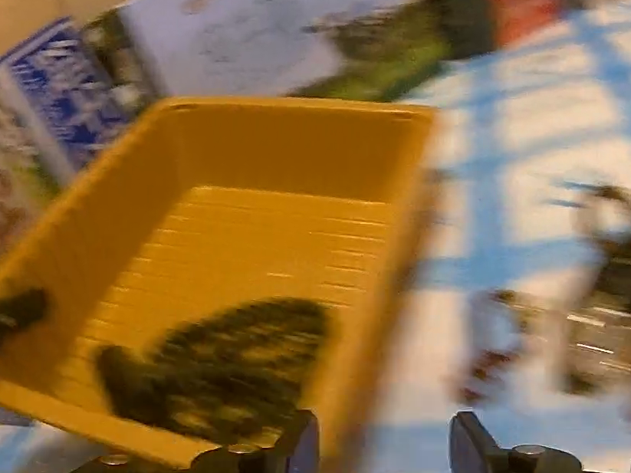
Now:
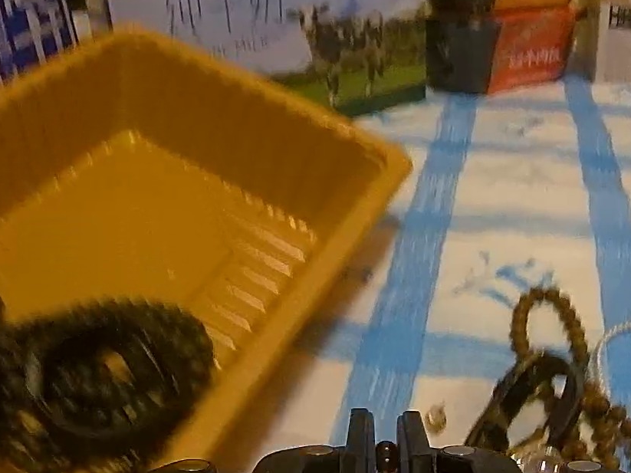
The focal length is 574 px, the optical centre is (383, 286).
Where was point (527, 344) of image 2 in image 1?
[602, 233]
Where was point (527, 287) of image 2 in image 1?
[587, 190]
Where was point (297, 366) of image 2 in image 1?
[410, 304]
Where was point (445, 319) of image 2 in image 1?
[526, 232]
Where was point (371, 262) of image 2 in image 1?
[448, 210]
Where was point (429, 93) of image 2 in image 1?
[452, 61]
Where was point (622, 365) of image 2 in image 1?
out of view
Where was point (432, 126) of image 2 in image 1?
[465, 88]
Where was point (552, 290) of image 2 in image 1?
[609, 188]
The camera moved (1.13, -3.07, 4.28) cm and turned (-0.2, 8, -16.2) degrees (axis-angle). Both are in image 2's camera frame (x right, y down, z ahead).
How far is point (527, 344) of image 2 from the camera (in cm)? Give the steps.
In image 1: (602, 233)
Lens distortion: too large to triangulate
Estimated depth ≈ 26.9 cm
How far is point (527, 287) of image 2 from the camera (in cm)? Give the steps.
In image 1: (587, 190)
Lens distortion: too large to triangulate
Estimated depth ≈ 30.5 cm
